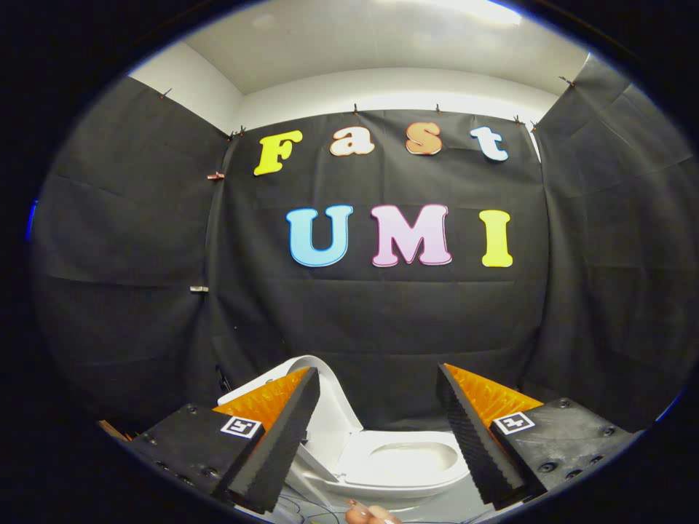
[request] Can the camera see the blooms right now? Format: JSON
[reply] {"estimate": false}
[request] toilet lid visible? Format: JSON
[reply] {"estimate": true}
